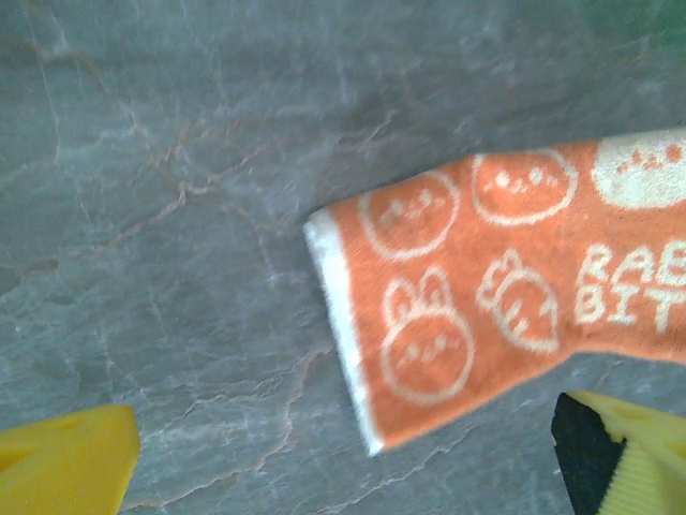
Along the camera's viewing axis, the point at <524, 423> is 25.4 centimeters out.
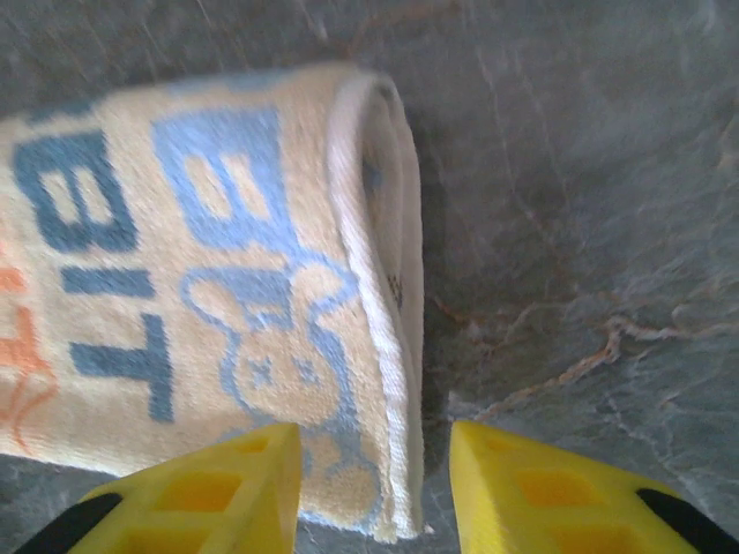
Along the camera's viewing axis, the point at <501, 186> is 11.2 centimeters out.
